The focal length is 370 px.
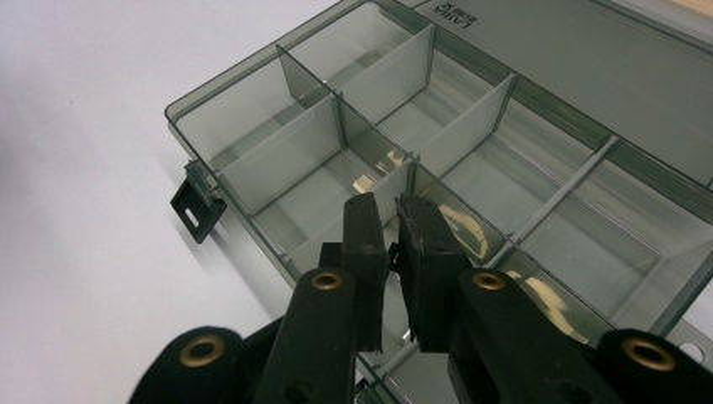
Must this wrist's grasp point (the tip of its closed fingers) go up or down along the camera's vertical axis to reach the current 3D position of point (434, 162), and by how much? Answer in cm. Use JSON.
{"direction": "up", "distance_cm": 2.6}

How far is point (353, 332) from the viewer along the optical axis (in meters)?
0.061

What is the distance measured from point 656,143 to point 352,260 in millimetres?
190

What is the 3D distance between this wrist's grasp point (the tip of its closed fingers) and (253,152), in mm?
70

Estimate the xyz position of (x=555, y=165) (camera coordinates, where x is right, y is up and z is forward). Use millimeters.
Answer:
(101, 19, 182)

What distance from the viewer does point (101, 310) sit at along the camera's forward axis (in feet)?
0.553

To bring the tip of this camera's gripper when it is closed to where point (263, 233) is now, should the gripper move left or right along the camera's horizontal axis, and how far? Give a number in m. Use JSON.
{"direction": "left", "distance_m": 0.042}

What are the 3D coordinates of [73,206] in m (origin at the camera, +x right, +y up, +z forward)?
(-0.154, -0.002, 0.197)

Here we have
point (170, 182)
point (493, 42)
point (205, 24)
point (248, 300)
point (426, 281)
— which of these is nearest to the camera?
point (426, 281)

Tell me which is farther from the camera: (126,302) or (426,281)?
(126,302)

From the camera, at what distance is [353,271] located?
78 mm

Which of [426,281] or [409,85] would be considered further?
[409,85]

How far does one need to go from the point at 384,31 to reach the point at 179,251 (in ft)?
0.558

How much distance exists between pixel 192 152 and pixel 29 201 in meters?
0.124

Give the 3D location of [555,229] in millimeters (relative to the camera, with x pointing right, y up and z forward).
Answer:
(92, -12, 167)

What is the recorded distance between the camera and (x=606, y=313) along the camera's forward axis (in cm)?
14.9

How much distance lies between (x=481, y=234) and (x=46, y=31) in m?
0.343

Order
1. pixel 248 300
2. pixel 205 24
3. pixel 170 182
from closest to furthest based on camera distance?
pixel 248 300 < pixel 170 182 < pixel 205 24

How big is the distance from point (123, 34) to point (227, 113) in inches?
5.91

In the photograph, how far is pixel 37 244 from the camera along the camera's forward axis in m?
0.188

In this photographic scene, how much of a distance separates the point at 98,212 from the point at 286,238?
10.7 centimetres

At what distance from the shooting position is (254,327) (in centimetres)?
15.9

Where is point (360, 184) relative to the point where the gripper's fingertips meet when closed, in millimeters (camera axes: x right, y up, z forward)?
(-6, 18, 75)

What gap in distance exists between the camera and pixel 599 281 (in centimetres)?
15.4

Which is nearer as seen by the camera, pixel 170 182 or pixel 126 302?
pixel 126 302

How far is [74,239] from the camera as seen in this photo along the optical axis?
187mm

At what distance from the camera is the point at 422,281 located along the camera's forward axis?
0.250ft
